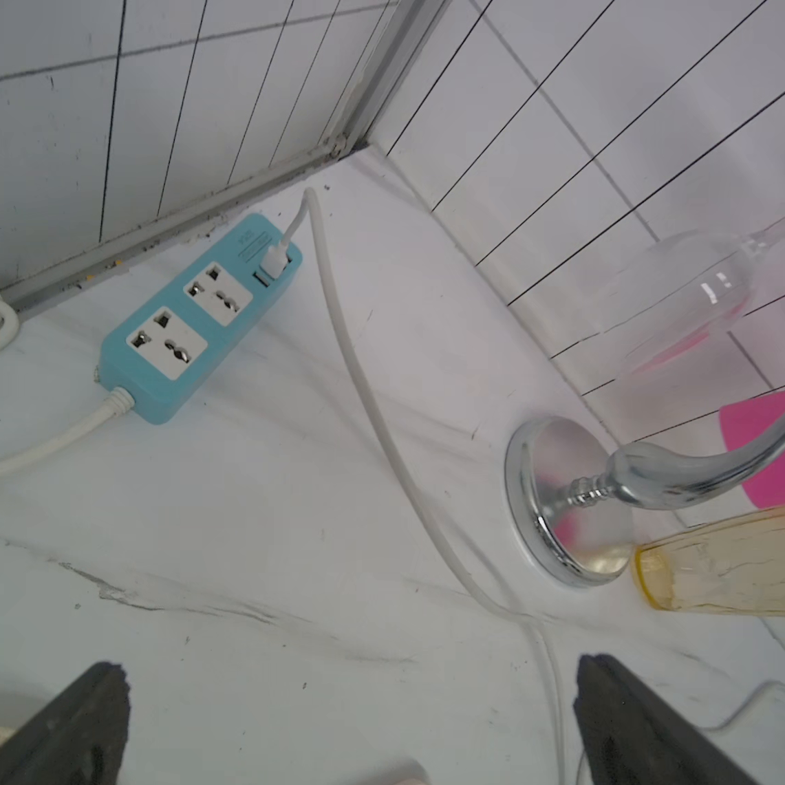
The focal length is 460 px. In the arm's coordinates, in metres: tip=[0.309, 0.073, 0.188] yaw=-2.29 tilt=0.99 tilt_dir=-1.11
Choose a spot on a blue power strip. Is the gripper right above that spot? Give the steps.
Blue power strip: at (163, 351)
Where the gripper would land: (151, 648)
Offset right in the picture: about -0.020 m, after correcting for the viewing angle (in raw pixels, the point is right of the landing spot)
Offset up in the picture: about 0.143 m
Picture right, in the arm's axes = (cos(yaw), sin(yaw)) = (cos(-2.29), sin(-2.29)) = (-0.659, -0.752)
Picture up, in the arm's axes = (-sin(yaw), cos(yaw)) = (0.752, -0.659)
Move = offset right * picture right + offset up * picture up = -0.020 * (-0.659, -0.752) + 0.143 * (0.752, -0.659) = (0.121, -0.079) m
Goal = tip + move = (0.309, 0.073) + (0.121, -0.079) = (0.430, -0.006) m
Distance to move = sqrt(0.121^2 + (-0.079)^2) = 0.145 m
Lined up (within 0.02 m)? 0.145 >= 0.02, so no
